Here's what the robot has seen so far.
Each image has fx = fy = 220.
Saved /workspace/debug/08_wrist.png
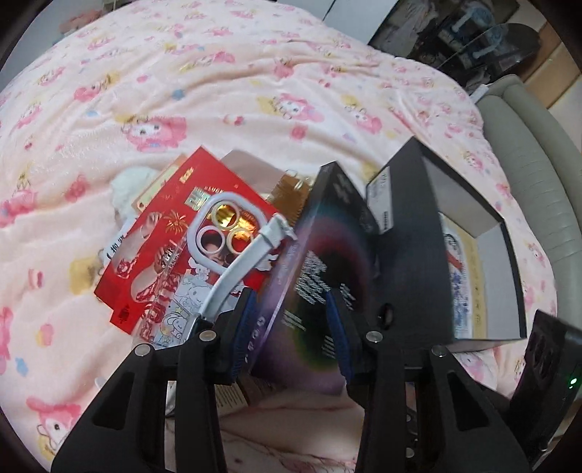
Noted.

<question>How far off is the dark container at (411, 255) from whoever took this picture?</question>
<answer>about 182 mm</answer>
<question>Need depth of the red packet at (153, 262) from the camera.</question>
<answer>about 126 mm</answer>
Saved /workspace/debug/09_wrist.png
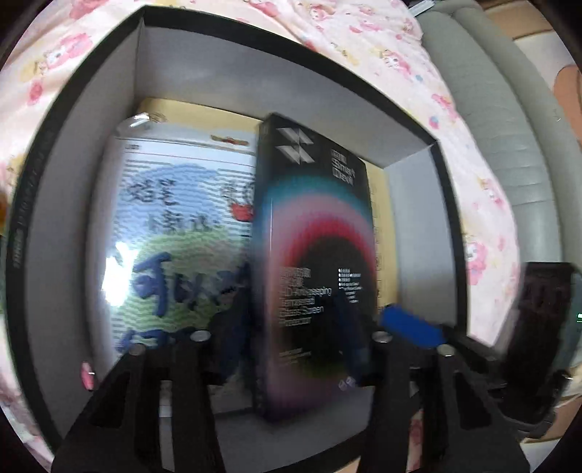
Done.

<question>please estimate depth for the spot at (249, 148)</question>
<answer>about 138 mm</answer>
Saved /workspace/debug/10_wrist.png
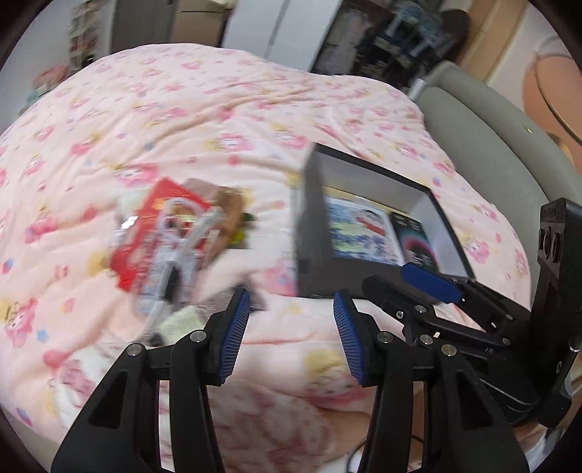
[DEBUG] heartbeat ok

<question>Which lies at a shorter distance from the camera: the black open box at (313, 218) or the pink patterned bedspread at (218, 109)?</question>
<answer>the black open box</answer>
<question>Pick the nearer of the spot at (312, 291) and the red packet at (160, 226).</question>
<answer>the red packet at (160, 226)</answer>
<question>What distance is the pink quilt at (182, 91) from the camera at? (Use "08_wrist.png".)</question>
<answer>about 236 mm</answer>
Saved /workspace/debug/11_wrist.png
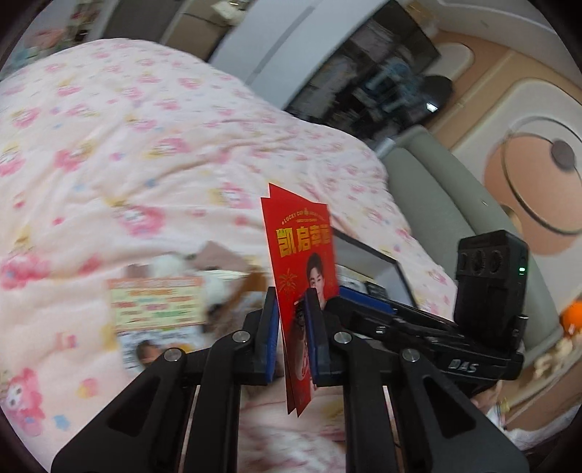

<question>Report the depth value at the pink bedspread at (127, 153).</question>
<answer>about 301 mm</answer>
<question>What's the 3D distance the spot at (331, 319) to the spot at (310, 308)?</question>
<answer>about 12 mm</answer>
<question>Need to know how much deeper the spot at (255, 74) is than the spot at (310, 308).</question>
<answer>about 1330 mm</answer>
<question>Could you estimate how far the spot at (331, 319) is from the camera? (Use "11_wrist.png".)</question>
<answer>about 90 mm</answer>
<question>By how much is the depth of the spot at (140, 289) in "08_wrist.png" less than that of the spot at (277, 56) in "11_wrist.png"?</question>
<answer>1203 mm</answer>
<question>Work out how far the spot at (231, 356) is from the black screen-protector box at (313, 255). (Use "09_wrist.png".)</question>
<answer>about 68 mm</answer>
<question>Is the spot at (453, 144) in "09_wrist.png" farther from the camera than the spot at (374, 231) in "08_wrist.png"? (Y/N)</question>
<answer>Y</answer>
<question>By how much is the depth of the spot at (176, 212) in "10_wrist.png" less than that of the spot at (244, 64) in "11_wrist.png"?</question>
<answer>1105 mm</answer>
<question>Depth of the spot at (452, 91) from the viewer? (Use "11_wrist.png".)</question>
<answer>about 1083 mm</answer>
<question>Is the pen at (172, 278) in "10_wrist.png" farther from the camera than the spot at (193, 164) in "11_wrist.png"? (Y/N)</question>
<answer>N</answer>
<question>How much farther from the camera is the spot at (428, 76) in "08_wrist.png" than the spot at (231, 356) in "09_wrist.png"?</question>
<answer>564 mm</answer>
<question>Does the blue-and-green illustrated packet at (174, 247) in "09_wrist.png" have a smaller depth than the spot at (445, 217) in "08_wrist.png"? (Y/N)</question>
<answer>Y</answer>
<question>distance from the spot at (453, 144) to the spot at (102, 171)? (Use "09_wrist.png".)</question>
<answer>about 502 mm</answer>
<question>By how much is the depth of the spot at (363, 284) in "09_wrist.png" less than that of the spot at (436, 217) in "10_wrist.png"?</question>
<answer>256 mm</answer>
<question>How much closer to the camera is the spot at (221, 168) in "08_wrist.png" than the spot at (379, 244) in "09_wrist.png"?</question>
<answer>64 mm</answer>
